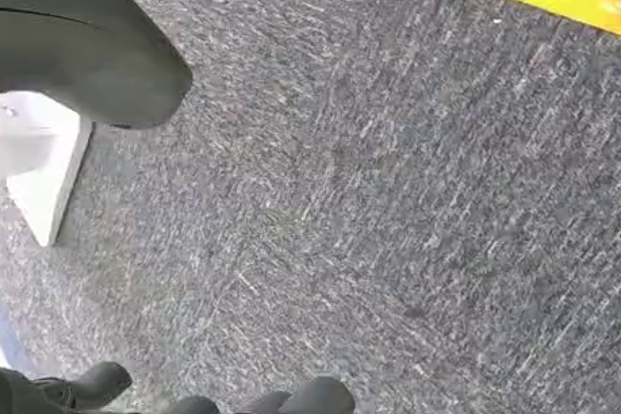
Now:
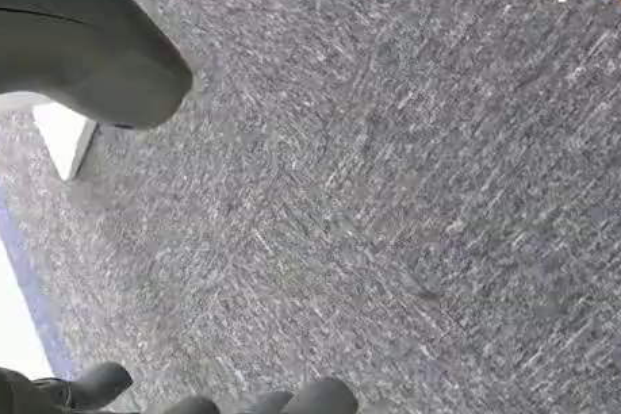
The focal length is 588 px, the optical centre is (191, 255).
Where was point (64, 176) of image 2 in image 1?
[43, 243]
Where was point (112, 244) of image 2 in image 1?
[98, 305]
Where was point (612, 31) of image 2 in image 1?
[547, 43]
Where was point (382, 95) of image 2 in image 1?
[344, 127]
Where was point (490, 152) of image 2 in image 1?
[453, 167]
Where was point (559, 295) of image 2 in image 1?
[541, 296]
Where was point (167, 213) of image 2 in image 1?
[149, 266]
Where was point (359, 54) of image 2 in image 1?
[317, 92]
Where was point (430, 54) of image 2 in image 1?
[384, 84]
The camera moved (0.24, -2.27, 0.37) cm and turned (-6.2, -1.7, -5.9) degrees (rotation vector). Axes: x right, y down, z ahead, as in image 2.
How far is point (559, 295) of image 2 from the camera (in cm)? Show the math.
Same point in image 1: (541, 296)
Lens distortion: small
Without the rotation = (541, 296) rotated by (6.2, 1.7, 5.9) degrees = (560, 270)
Parallax in y = 270 - 295 = -25 px
Pixels from centre = 270 - 255 = 15 px
Depth = (focal length * move down - pixels from centre * move ahead) / parallax = (588 * (-2.27) - 15 * 0.37) / (-25) = (-1334.76 - 5.55) / (-25) = -1340.31 / (-25) = 53.6 cm
